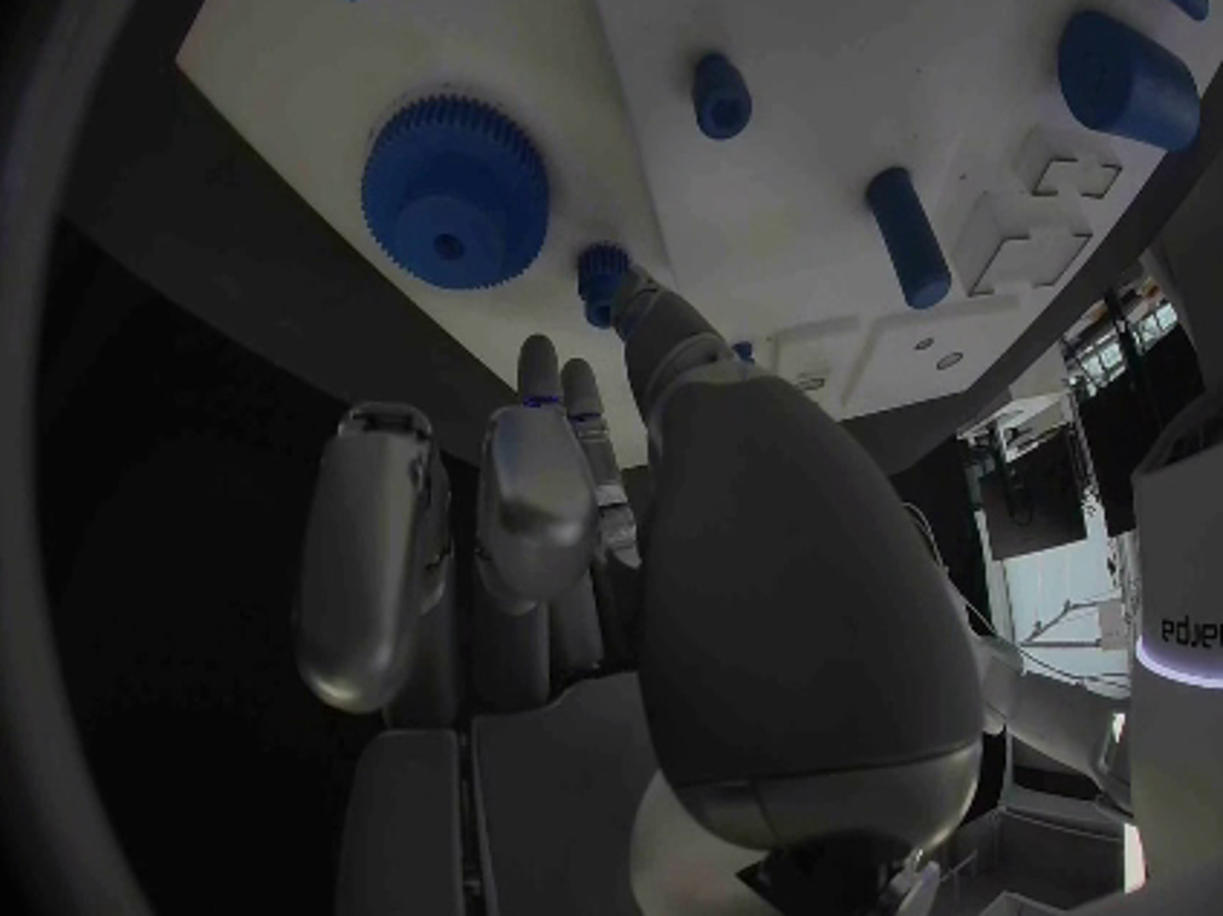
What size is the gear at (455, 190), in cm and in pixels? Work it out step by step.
True size ~ 5.2 cm
Edge pixels: (455, 96), (455, 290)
Size in the image = 290 - 96 = 194 px
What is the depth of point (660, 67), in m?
0.077
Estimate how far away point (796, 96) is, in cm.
8.6
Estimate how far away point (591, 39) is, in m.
0.079
